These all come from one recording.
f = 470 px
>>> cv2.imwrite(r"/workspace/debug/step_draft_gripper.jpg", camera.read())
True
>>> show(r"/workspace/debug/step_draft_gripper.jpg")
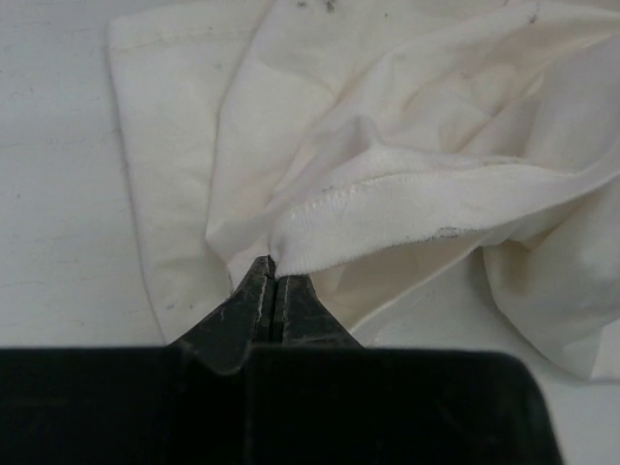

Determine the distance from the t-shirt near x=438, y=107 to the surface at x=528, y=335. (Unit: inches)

5.0

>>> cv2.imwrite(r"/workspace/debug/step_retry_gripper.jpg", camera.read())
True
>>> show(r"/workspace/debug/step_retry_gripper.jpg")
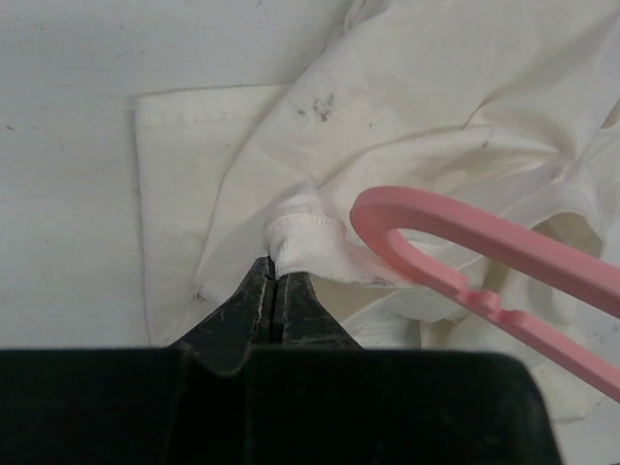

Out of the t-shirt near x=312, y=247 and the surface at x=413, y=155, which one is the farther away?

surface at x=413, y=155

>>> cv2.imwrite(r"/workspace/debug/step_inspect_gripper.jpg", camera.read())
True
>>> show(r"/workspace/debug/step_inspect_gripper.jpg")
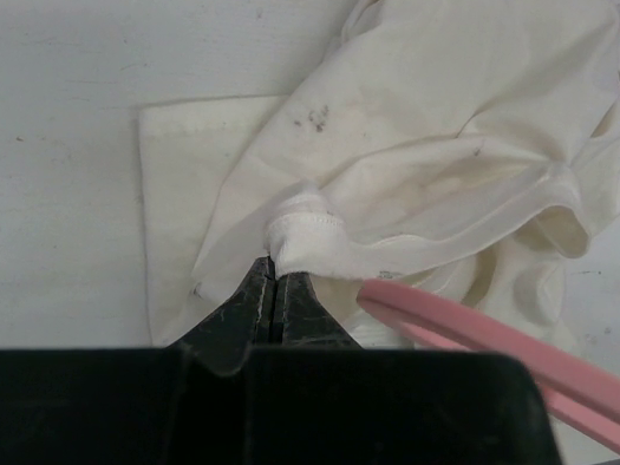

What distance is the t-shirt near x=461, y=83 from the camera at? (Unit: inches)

11.6

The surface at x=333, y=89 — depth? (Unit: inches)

10.5

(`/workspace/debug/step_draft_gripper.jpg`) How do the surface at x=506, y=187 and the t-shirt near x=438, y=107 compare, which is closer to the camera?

surface at x=506, y=187

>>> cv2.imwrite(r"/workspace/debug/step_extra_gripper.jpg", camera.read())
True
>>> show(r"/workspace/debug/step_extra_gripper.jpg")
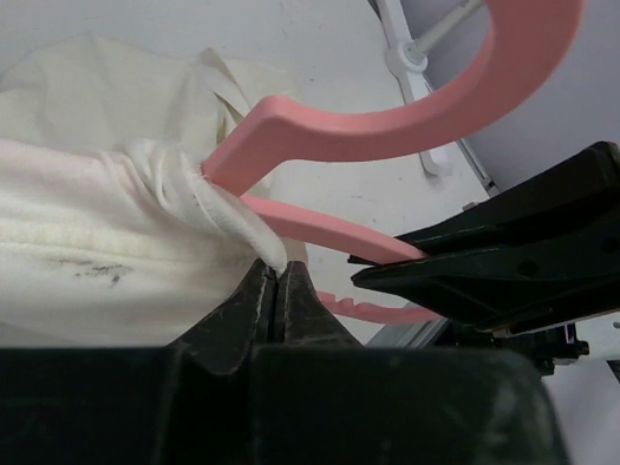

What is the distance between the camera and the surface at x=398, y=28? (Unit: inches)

26.9

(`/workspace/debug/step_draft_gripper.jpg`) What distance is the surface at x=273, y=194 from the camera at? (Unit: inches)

8.7

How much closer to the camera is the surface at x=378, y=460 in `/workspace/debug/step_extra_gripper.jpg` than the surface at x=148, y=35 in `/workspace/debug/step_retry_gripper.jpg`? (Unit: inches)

9.7

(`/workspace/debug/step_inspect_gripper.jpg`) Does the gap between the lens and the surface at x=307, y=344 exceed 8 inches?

no

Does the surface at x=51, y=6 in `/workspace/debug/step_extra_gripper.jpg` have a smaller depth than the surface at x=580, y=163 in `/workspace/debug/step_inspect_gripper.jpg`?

no

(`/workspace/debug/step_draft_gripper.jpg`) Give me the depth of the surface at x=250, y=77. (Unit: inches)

8.8

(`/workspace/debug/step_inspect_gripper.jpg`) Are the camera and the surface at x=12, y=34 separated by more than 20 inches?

no

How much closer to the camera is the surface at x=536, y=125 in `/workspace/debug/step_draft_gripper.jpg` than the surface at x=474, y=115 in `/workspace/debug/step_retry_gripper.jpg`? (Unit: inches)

4.6

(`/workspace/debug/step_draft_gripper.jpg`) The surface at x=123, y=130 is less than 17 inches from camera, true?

yes

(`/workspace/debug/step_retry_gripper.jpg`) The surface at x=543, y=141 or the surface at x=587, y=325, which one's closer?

surface at x=543, y=141

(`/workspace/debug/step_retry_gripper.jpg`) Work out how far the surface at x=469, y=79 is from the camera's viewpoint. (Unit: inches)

11.4

